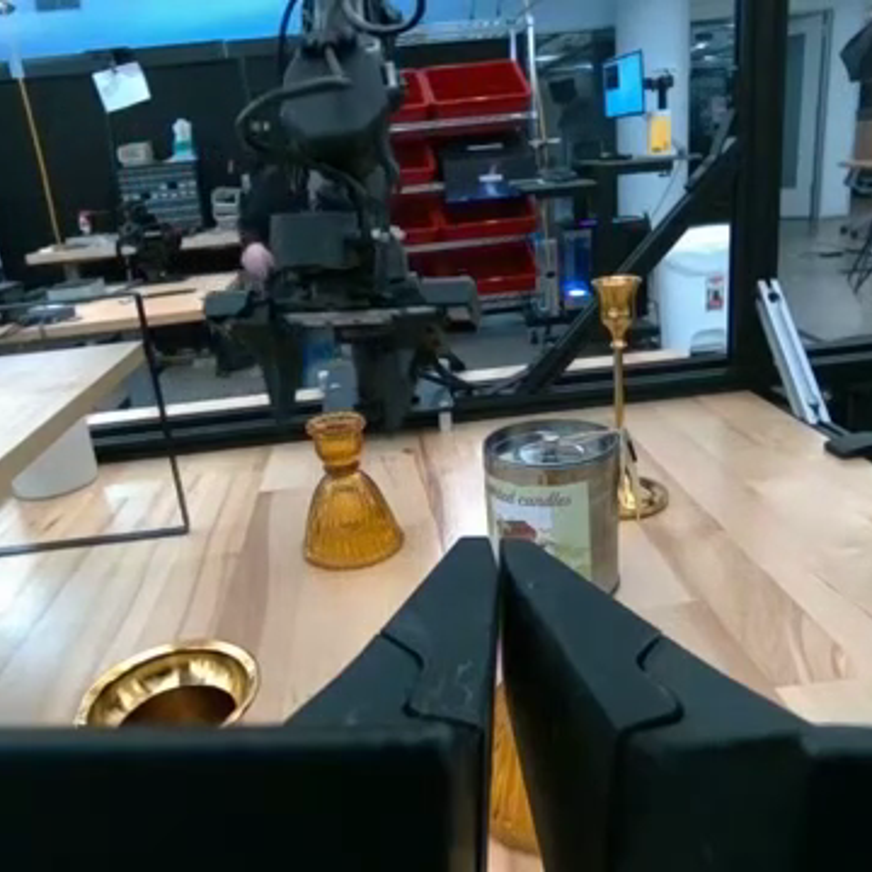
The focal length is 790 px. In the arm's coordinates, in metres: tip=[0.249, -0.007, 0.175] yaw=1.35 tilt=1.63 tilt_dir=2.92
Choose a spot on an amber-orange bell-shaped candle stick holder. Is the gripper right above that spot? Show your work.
Amber-orange bell-shaped candle stick holder: at (352, 524)
Where the gripper would land: below the image
Error right in the image ~ -0.074 m
Error up in the image ~ 0.375 m
Image right, in the arm's axes = (cos(yaw), sin(yaw)) = (cos(1.35), sin(1.35)) = (0.219, 0.976)
Image up, in the arm's axes = (-sin(yaw), cos(yaw)) = (-0.976, 0.219)
Move = error right * image right + error up * image up = -0.074 * (0.219, 0.976) + 0.375 * (-0.976, 0.219) = (-0.382, 0.010) m
Target = tip + move = (0.249, -0.007) + (-0.382, 0.010) = (-0.133, 0.003) m
Distance to move = sqrt((-0.382)**2 + 0.010**2) = 0.382 m
Lined up (within 0.02 m)? 0.382 >= 0.02, so no
